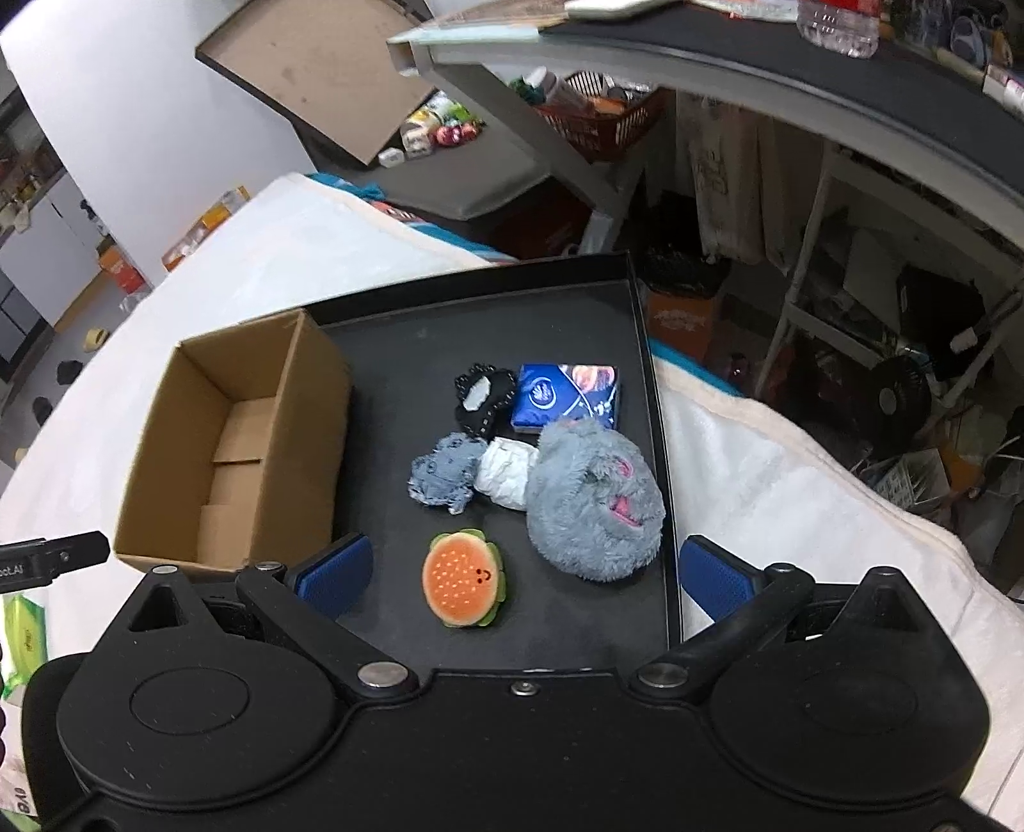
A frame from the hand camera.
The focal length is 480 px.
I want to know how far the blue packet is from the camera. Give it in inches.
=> about 13.3 inches
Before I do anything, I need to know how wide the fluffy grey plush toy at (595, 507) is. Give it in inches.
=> about 3.3 inches
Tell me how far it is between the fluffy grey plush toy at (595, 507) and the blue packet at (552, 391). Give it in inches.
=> about 4.3 inches
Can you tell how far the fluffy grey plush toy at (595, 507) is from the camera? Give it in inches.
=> about 10.0 inches
